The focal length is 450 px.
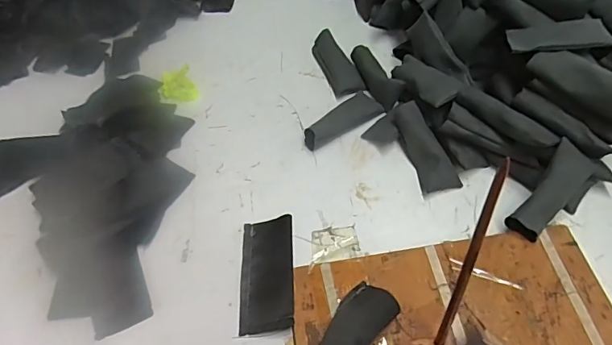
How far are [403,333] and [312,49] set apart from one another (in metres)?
0.405

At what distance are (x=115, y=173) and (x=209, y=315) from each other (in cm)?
20.4

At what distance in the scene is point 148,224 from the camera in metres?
0.480

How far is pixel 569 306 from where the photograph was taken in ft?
1.266

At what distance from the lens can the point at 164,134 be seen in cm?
55.2

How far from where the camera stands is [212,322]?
0.414 metres

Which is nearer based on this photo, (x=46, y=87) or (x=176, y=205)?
(x=176, y=205)

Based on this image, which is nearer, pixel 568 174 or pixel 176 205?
pixel 568 174

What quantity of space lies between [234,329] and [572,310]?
294 mm

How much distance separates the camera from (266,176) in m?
0.510

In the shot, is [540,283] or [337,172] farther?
[337,172]

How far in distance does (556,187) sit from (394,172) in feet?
0.523

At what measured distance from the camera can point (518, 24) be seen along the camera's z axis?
478 mm

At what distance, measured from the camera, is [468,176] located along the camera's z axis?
1.610 ft

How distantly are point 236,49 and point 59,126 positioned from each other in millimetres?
260

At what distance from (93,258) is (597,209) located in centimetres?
51.3

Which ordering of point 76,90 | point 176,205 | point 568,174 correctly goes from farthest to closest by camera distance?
point 76,90, point 176,205, point 568,174

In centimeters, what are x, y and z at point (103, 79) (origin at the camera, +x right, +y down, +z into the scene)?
(-28.9, -13.3, 64.0)

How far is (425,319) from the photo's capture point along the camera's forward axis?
1.278ft

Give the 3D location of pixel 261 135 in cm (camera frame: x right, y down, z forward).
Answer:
(-5.5, -4.6, 55.2)

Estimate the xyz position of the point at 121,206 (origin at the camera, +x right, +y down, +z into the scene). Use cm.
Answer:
(-20.0, 3.7, 48.7)

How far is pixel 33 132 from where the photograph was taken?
0.579 metres

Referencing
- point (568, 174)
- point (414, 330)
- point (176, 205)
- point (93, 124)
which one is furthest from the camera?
point (93, 124)
